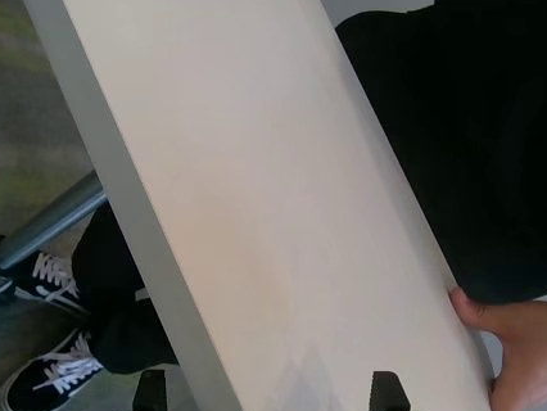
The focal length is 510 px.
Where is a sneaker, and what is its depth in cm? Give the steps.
Location: (43, 385)
Edge pixels: (35, 359), (65, 404)
Size in pixels = √((65 − 35)² + (404 − 359)²) = 54 px
Actual size ≈ 10.2 cm
Distance = focal length × actual size / size in pixels = 510 × 10.2 / 54 = 96.3 cm
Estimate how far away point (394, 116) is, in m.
0.534
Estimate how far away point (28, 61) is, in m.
1.261
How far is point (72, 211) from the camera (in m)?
0.447
